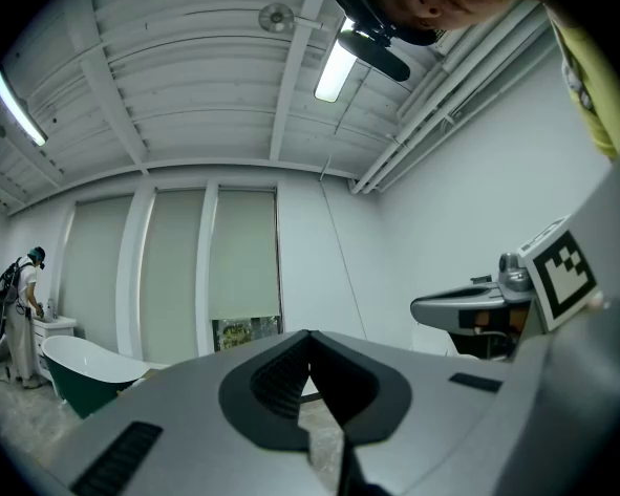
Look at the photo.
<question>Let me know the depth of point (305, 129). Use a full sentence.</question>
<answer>Measured from the camera, point (305, 129) is 5.1 feet away.</answer>
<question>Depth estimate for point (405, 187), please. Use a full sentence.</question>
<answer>The depth of point (405, 187) is 6.2 feet.</answer>
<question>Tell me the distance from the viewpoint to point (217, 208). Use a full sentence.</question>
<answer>The distance between the camera and point (217, 208) comes out to 5.6 feet.</answer>
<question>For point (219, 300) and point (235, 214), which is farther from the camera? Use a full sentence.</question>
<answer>When point (219, 300) and point (235, 214) are compared by camera distance, the farther is point (235, 214).</answer>
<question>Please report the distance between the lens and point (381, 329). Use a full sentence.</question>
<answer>Seen from the camera, point (381, 329) lies at a depth of 5.7 feet.</answer>
